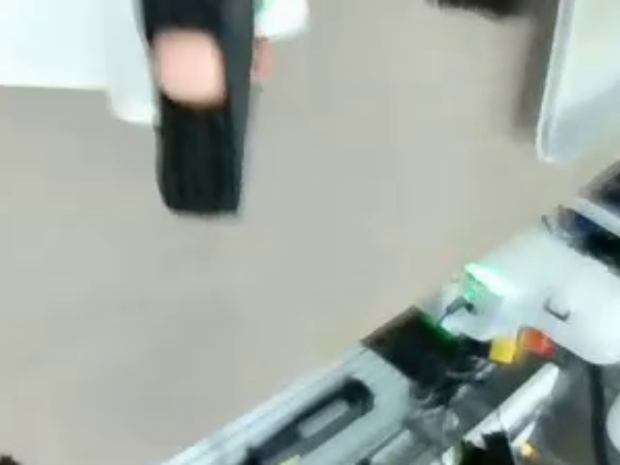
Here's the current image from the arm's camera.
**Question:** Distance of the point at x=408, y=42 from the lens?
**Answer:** 460 mm

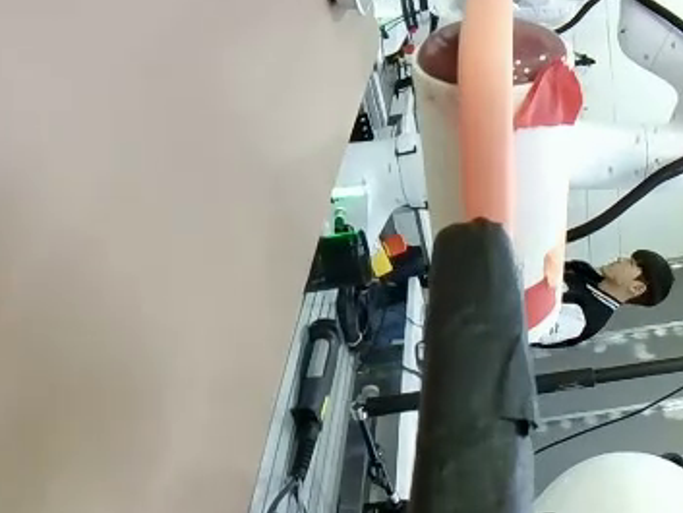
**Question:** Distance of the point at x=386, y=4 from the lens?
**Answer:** 2199 mm

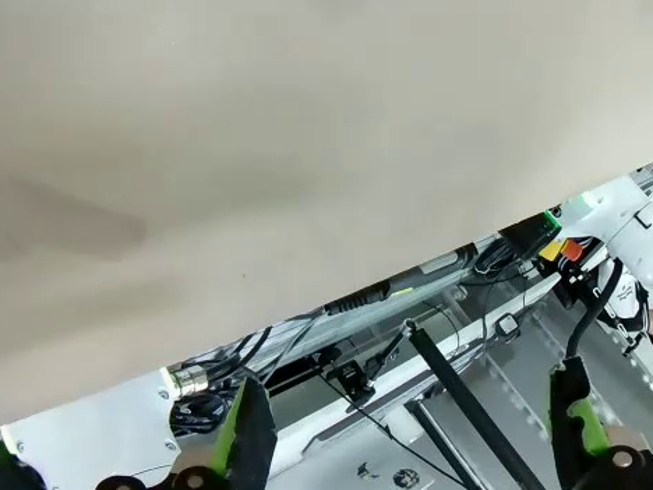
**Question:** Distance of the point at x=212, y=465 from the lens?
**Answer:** 102 mm

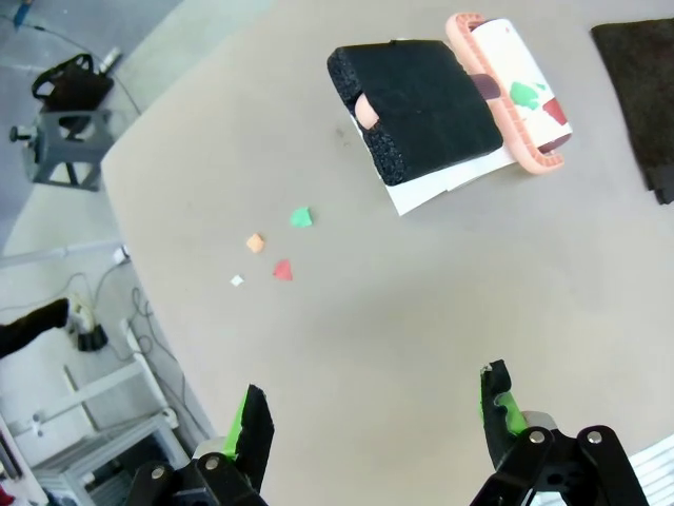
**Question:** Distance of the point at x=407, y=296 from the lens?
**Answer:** 341 mm

